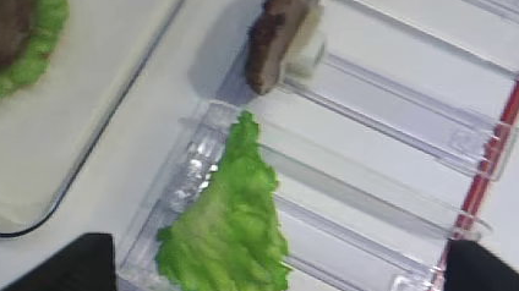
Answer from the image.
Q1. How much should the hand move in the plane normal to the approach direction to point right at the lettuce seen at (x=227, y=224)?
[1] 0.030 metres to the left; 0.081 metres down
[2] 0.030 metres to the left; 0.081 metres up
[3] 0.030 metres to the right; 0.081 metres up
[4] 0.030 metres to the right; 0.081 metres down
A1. 1

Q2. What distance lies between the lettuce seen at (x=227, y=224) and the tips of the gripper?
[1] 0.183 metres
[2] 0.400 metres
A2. 1

